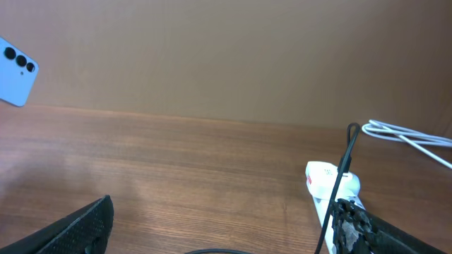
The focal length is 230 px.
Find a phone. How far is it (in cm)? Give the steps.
Location: (19, 68)
Opposite edges: (19, 50), (19, 106)
Size in pixels = 106 - 50 = 56 px
Actual size ≈ 7.1 cm
Depth = focal length × actual size / size in pixels = 230 × 7.1 / 56 = 29.2 cm
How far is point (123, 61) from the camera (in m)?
0.605
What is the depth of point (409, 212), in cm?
35.4
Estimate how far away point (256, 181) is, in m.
0.404
